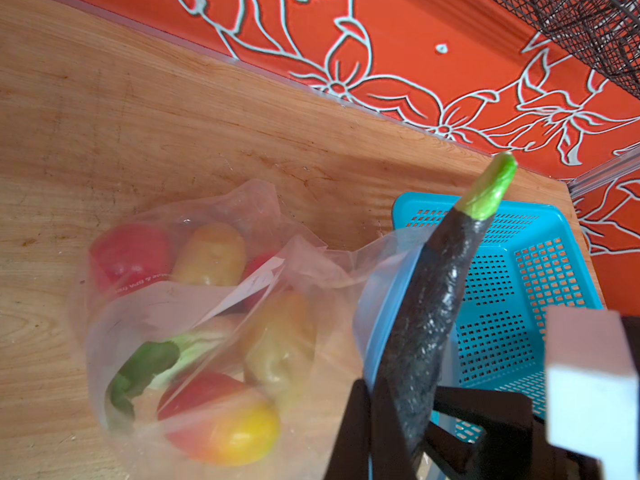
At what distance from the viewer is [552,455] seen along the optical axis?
0.119 metres

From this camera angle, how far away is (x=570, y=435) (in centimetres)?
7.7

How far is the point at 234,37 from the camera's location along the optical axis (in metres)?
0.443

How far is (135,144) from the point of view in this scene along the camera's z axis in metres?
0.368

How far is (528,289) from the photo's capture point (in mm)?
497

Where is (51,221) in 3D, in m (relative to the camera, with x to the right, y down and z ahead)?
(-0.242, -0.017, 0.322)

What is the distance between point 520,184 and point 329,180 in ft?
1.533

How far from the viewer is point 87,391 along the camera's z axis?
11.57 inches

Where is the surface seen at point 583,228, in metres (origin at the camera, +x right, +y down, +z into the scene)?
(0.701, -0.028, 0.707)

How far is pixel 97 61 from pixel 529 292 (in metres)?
0.694

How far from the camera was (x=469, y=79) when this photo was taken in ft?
1.540

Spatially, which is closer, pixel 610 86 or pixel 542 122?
pixel 610 86

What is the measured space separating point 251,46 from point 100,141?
23.4 cm

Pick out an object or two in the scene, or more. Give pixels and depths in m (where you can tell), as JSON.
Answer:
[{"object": "clear zip-top bag", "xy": [208, 326]}, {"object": "red ball", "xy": [128, 252], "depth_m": 0.283}, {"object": "red-yellow mango", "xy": [228, 422], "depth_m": 0.220}]

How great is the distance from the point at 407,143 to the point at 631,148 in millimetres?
570

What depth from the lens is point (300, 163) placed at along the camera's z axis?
433 mm

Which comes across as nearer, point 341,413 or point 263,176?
point 341,413

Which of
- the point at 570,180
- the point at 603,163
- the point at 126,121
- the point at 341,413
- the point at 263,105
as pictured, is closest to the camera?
the point at 341,413
